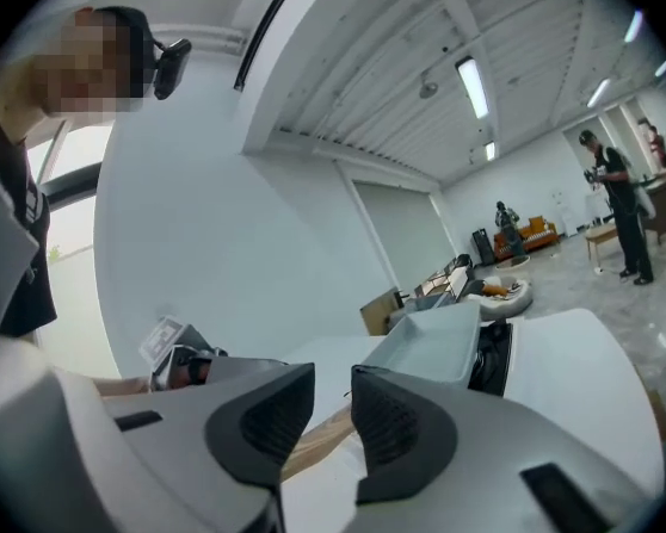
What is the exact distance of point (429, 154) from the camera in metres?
3.14

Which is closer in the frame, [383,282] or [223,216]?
[223,216]

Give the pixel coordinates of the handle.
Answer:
[314,439]

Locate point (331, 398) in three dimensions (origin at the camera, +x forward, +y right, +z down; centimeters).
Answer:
(32.8, -0.4, 28.2)

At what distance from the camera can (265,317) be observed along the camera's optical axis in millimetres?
1101

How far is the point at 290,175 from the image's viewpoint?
1.63m

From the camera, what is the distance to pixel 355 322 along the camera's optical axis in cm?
150.5

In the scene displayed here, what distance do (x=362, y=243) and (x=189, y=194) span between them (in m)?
1.60

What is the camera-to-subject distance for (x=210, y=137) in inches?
49.18

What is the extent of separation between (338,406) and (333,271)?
1.29m

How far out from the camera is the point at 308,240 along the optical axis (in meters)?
1.51

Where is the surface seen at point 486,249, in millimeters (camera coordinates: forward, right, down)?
(4352, 4491, -547)

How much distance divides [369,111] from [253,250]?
79.70 inches

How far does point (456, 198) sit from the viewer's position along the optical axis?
483.7 cm

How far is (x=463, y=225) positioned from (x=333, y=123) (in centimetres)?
509.9

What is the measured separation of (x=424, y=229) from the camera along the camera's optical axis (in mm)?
3634

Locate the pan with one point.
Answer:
[433, 339]

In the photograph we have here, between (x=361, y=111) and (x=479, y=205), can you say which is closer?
(x=361, y=111)

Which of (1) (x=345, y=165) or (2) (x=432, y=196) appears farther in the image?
(2) (x=432, y=196)
